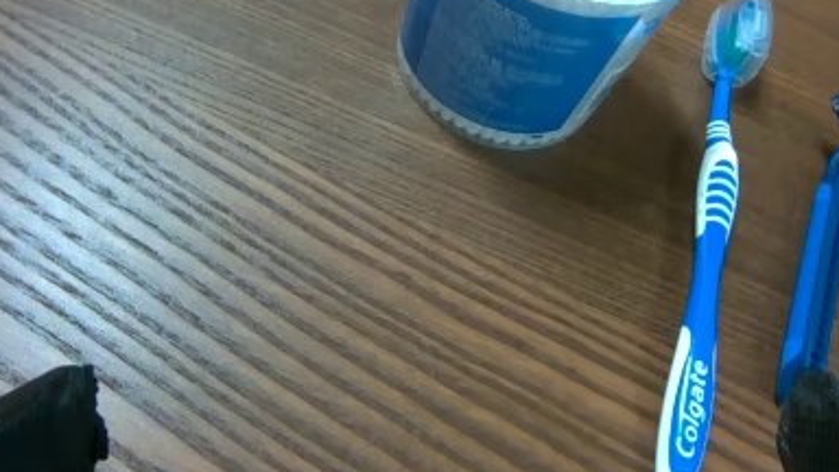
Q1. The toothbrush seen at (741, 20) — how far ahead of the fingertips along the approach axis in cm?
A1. 18.9 cm.

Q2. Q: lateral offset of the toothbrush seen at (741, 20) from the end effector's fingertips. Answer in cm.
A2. Right 11.1 cm.

